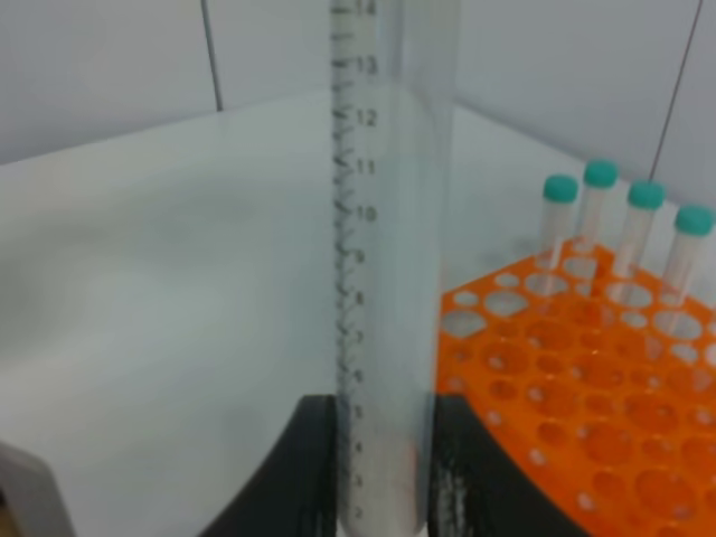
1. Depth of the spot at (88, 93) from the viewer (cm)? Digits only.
75.0
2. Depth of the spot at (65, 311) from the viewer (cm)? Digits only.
52.2
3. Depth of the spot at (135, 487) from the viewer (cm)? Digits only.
9.8
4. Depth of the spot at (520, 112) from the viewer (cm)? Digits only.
84.3
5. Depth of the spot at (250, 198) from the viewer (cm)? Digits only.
66.4
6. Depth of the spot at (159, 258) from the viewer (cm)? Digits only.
58.0
